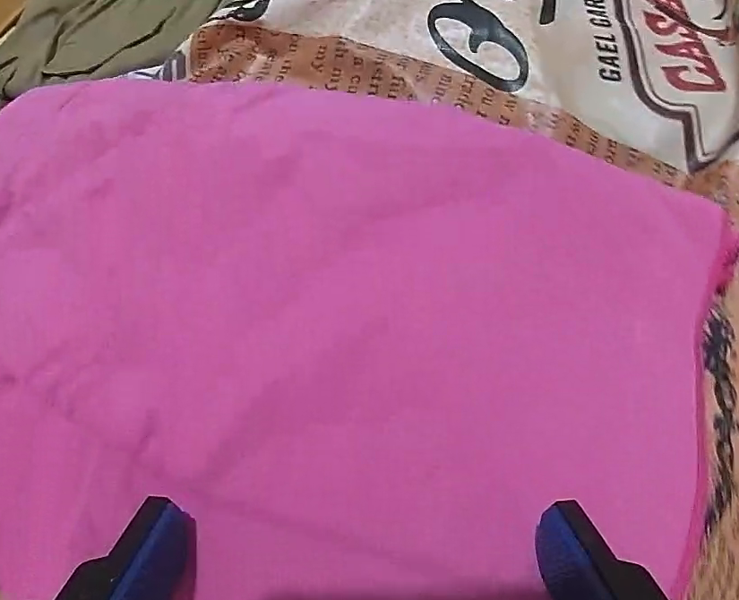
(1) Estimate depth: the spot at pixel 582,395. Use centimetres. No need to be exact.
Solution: roughly 13 cm
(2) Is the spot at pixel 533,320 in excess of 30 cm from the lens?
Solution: no
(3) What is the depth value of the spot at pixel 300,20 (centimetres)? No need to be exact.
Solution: roughly 27 cm
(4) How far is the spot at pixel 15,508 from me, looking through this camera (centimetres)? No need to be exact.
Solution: roughly 10 cm
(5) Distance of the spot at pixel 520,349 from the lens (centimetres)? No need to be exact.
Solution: roughly 14 cm
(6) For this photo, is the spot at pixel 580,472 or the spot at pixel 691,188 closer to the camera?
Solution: the spot at pixel 580,472
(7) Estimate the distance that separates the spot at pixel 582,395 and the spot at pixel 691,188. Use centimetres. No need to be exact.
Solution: roughly 16 cm
